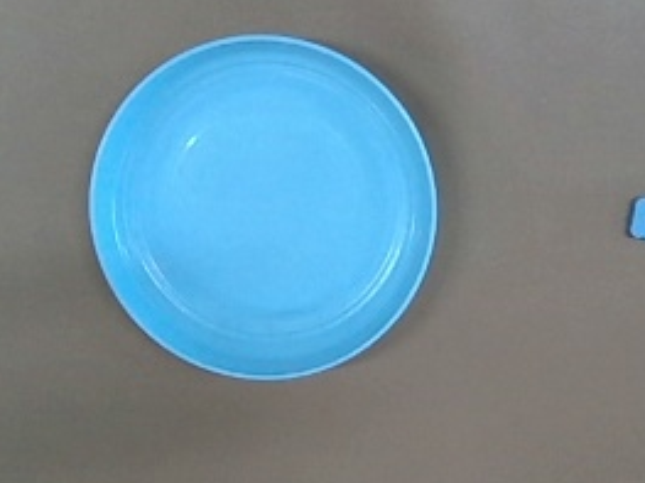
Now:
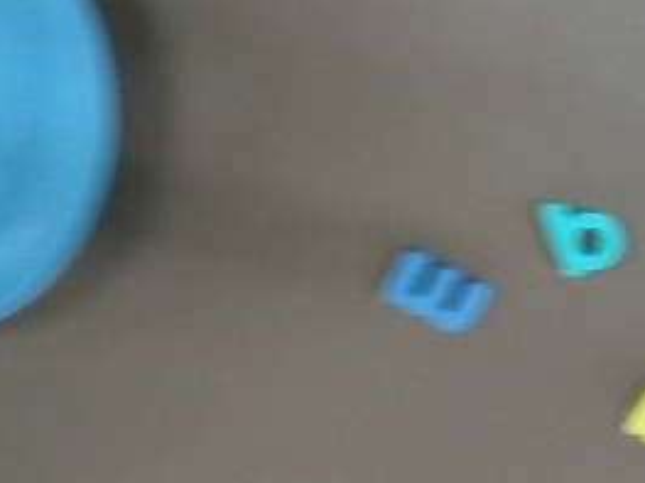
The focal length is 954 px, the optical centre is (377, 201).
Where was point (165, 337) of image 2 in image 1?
[494, 313]
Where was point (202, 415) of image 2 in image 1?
[533, 362]
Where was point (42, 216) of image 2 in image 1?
[398, 253]
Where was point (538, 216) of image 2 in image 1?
out of view
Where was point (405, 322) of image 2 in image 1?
out of view
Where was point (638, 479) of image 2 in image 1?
out of view
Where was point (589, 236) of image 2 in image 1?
out of view
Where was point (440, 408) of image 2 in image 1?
out of view
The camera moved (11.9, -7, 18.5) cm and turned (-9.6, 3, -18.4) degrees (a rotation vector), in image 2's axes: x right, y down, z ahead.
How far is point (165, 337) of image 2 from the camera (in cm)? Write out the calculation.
Match in image 1: (494, 313)
Lens distortion: small
Corrected for the turn = (494, 313) rotated by (9.6, -3, 18.4) degrees = (428, 178)
Disparity in x = 428 − 165 = 263 px
Pixels from centre = 428 − 377 = 51 px
Depth = (focal length × move right − pixels from centre × move ahead) / disparity = (954 × 11.9 − 51 × 18.5) / 263 = (11352.6 − 943.5) / 263 = 10409.1 / 263 = 39.6 cm
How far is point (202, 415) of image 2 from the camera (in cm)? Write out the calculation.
Match in image 1: (533, 362)
Lens distortion: small
Corrected for the turn = (533, 362) rotated by (9.6, -3, 18.4) degrees = (448, 235)
Disparity in x = 448 − 202 = 246 px
Pixels from centre = 448 − 377 = 71 px
Depth = (focal length × move right − pixels from centre × move ahead) / disparity = (954 × 11.9 − 71 × 18.5) / 246 = (11352.6 − 1313.5) / 246 = 10039.1 / 246 = 40.8 cm
